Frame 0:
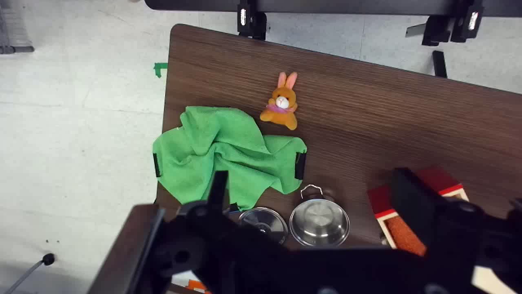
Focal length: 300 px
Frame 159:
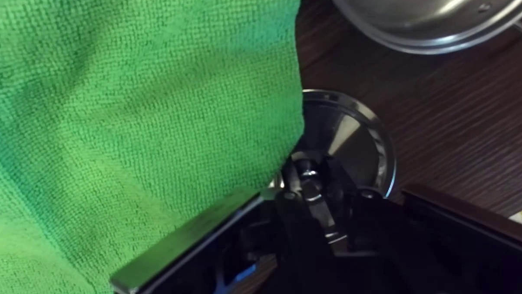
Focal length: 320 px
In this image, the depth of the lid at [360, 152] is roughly 173 mm.
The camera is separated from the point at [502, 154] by 180 mm.
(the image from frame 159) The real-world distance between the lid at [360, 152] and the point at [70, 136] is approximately 147 mm.
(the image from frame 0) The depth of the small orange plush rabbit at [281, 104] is 441 mm.
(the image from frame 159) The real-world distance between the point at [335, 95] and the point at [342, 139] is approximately 25 mm.
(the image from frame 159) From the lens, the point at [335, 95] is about 160 mm away.
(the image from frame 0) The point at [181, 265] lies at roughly 111 mm from the camera.
